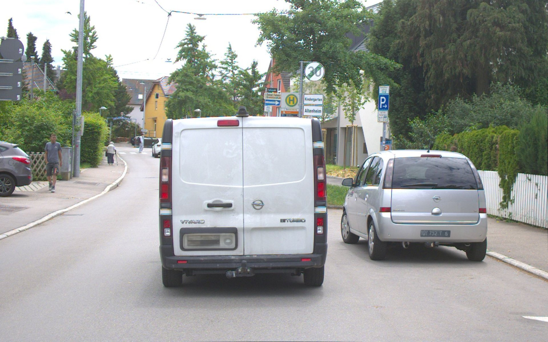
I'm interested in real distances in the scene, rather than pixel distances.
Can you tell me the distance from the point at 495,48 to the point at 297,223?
24580 mm

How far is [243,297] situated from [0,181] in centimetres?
2040

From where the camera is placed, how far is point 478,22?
32.0 meters

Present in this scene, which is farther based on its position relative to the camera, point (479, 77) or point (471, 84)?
point (471, 84)

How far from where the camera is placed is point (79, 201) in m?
28.5

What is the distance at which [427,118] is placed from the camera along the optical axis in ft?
103

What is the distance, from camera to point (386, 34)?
3592cm

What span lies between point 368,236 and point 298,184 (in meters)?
5.24

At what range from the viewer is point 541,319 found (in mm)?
9470

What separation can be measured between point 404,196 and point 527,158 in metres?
7.81

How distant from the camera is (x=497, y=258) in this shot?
14.8 metres

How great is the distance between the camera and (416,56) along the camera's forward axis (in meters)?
34.3

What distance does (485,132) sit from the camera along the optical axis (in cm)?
2434

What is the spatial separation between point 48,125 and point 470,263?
27.0 meters

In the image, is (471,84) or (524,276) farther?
(471,84)

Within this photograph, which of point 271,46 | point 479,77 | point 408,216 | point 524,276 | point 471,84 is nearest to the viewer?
point 524,276

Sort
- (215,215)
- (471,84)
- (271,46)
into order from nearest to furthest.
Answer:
(215,215), (271,46), (471,84)

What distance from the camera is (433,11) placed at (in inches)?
1240

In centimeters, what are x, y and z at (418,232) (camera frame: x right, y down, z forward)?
(204, 91, 1360)

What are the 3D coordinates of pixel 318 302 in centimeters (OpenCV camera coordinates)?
(49, 141, 1031)

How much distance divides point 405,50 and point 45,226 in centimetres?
1814

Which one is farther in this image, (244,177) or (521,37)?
(521,37)

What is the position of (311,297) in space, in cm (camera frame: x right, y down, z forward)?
(43, 141, 1058)
